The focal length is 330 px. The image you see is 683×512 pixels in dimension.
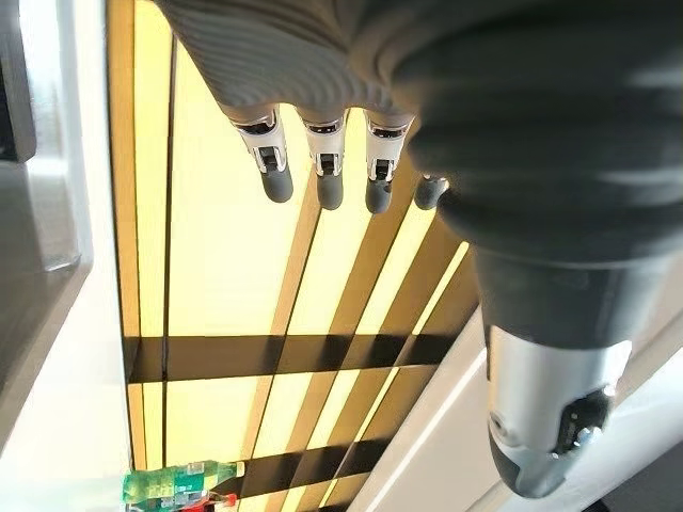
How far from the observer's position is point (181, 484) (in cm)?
77.9

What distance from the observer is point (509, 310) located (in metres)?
0.074

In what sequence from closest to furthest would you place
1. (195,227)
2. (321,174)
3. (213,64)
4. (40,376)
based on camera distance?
(213,64) < (321,174) < (40,376) < (195,227)

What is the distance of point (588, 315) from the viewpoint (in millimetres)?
65

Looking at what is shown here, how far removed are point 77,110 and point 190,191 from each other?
0.312m

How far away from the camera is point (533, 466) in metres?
0.091

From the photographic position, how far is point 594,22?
44mm

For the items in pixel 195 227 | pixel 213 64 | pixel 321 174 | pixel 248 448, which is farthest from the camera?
pixel 248 448

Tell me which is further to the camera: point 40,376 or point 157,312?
point 157,312

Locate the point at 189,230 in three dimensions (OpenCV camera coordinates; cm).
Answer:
(-34.6, -9.6, 72.4)

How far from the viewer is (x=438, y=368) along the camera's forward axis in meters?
1.188

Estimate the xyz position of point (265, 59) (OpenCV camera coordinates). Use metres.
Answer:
(-0.020, -0.052, 0.080)

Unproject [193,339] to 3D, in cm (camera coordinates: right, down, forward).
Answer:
(-40.7, 17.0, 87.5)

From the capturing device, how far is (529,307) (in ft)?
0.230

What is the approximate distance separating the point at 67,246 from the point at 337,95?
48.8 cm

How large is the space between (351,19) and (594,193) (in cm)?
5.2

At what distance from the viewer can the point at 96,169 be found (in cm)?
41.1

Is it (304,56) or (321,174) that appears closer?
(304,56)

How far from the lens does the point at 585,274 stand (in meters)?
0.061

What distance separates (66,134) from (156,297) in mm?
464

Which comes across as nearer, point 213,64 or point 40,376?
point 213,64

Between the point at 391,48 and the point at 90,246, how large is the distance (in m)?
0.510

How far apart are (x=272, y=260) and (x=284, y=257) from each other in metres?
0.030
